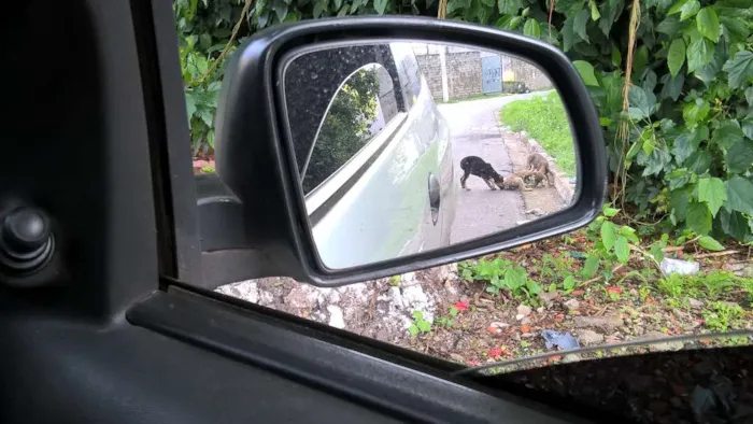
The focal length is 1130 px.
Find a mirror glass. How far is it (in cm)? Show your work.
Location: (423, 145)
Edge pixels: (292, 143), (573, 150)
Span in pixels = √((573 - 292)² + (150 - 143)²) = 281 px
Physical span ≈ 18.2 cm
Distance from the camera = focal length × physical span / span in pixels = 1130 × 18.2 / 281 = 73.2 cm
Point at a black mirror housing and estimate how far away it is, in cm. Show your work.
Location: (278, 169)
Edge pixels: (219, 172), (597, 121)
Span in pixels = √((597 - 219)² + (172 - 121)²) = 381 px
Physical span ≈ 21.4 cm
Distance from the camera = focal length × physical span / span in pixels = 1130 × 21.4 / 381 = 63.5 cm
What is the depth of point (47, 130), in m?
0.594
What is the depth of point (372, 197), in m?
0.743
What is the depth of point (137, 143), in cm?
59.8
